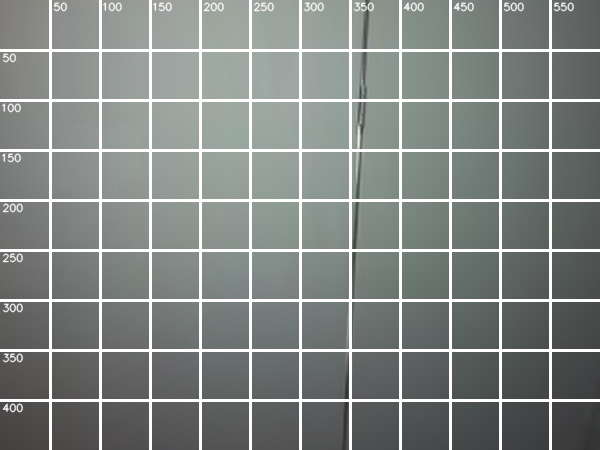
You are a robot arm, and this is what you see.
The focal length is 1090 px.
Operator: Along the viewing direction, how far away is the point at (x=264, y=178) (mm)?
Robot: 918 mm
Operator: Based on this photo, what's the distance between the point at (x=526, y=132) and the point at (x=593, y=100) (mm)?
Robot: 80 mm
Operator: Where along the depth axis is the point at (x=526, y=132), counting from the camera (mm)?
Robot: 976 mm
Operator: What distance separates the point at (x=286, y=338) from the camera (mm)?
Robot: 857 mm
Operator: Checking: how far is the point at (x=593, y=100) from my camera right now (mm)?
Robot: 1002 mm
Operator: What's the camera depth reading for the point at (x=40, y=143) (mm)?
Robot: 905 mm
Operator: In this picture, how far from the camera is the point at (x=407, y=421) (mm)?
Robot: 841 mm
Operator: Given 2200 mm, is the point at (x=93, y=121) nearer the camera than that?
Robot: Yes
